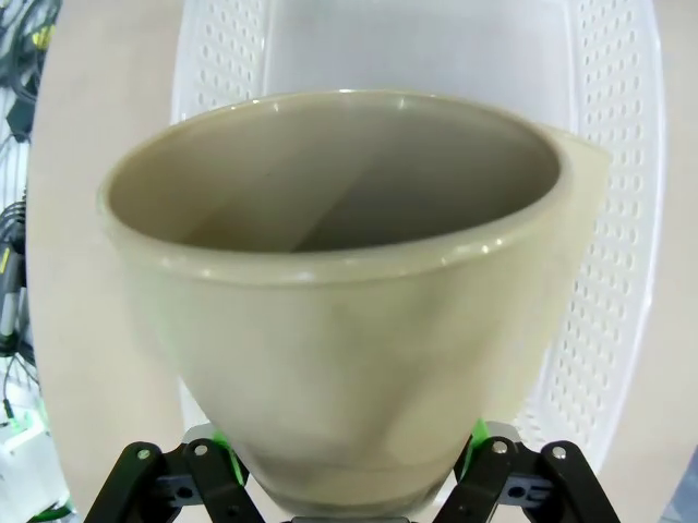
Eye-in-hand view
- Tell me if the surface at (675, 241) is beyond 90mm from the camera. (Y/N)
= Y
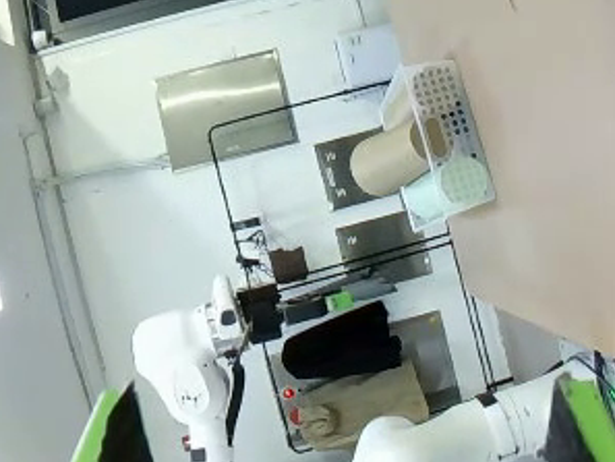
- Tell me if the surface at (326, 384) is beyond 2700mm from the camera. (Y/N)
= Y
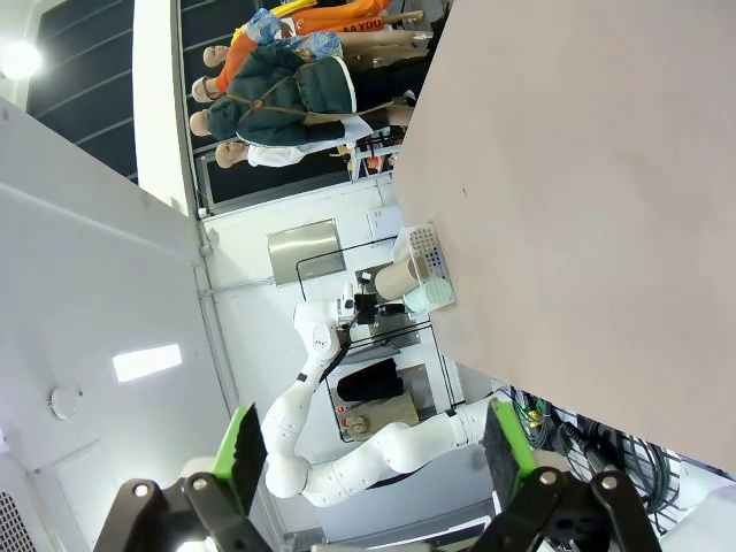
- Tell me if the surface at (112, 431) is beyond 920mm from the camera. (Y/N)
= Y
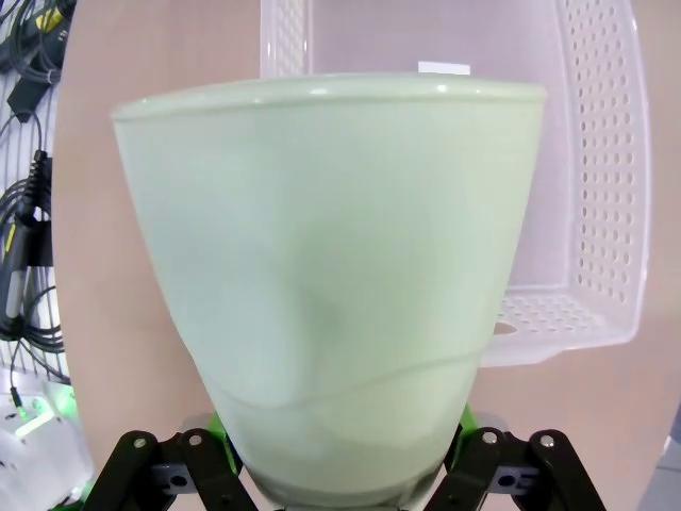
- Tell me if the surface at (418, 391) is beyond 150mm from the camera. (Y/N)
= N
